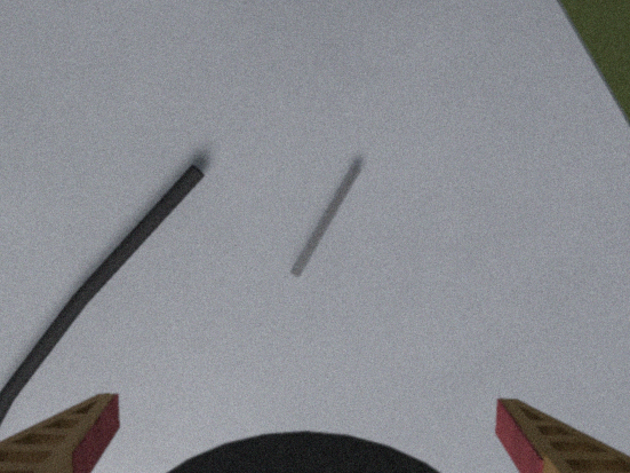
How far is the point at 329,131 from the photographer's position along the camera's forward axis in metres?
0.24

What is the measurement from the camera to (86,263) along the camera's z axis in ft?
0.82

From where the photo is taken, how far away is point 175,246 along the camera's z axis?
249mm

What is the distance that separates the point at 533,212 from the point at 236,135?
0.390ft

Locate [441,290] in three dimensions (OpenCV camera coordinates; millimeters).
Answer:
(50, 21, 257)

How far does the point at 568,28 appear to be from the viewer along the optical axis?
24.2 centimetres

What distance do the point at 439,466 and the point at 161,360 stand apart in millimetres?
123

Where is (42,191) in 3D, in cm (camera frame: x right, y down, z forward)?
(-10.4, -1.7, 24.4)

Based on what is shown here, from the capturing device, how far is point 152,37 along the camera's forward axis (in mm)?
236

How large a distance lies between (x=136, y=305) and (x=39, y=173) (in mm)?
62

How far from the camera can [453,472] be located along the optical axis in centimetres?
27.0

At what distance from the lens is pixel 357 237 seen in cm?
25.2

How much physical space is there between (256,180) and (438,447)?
0.13 m

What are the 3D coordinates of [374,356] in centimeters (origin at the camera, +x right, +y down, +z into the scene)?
(2.4, 4.8, 26.0)

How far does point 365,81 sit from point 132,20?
8.9cm

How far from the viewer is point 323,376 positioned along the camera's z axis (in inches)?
10.26

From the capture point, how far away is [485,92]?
0.803 ft

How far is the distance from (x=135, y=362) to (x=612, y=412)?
0.641 ft
